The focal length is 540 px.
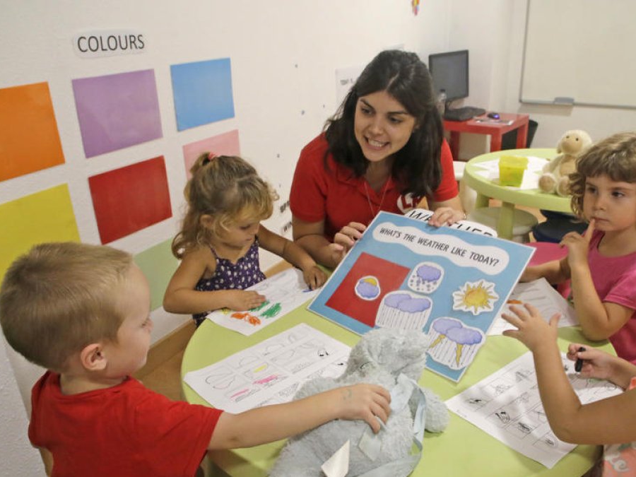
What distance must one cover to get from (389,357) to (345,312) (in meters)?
0.32

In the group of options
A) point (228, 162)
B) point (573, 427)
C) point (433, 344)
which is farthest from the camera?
point (228, 162)

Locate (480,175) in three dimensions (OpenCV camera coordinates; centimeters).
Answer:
(79, -31, 258)

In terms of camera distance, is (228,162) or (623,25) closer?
(228,162)

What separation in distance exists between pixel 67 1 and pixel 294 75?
1.27 meters

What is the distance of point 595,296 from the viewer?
1117 millimetres

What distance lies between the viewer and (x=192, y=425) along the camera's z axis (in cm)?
80

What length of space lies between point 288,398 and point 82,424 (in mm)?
324

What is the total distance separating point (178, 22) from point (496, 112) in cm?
351

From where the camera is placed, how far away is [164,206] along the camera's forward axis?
2.18 meters

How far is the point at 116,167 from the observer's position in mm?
1944

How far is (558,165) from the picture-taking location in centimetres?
234

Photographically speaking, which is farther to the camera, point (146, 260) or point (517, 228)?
point (517, 228)

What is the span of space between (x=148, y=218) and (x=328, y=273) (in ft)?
3.06

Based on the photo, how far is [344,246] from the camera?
54.1 inches

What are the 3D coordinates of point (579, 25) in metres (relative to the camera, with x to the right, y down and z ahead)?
(2.17, -1.77, 4.35)

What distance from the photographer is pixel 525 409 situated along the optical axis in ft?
2.97

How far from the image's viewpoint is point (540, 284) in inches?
50.4

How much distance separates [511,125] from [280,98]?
236 cm

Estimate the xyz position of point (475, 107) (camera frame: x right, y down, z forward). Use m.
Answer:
(1.40, -1.17, 4.72)

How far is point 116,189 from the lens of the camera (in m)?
1.96

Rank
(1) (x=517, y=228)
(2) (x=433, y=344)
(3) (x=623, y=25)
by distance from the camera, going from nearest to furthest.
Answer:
(2) (x=433, y=344)
(1) (x=517, y=228)
(3) (x=623, y=25)
